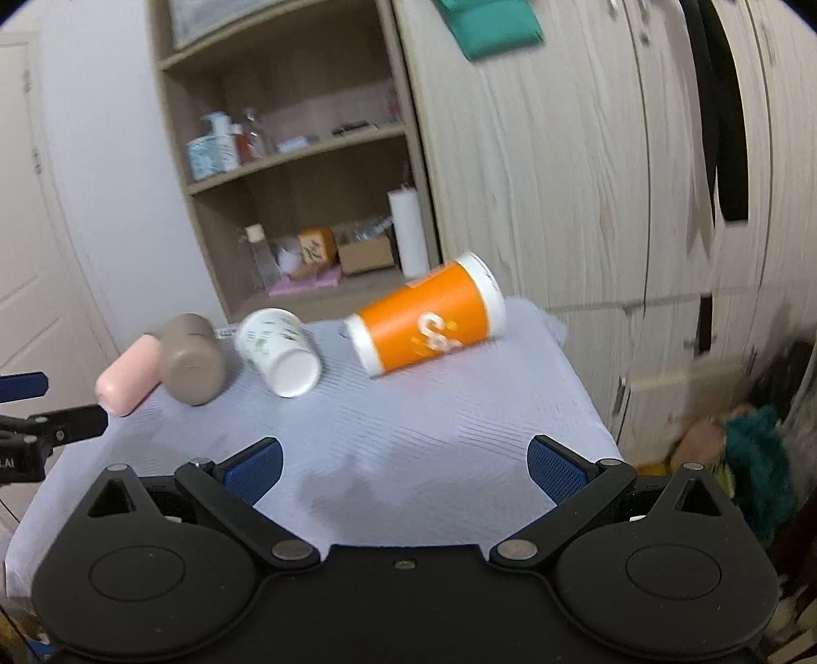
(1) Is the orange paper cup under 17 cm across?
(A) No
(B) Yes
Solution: B
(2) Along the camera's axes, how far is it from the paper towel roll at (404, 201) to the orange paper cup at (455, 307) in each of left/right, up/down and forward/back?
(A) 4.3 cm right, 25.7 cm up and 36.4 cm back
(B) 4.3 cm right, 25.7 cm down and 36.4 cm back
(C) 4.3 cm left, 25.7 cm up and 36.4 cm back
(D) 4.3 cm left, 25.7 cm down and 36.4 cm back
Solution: B
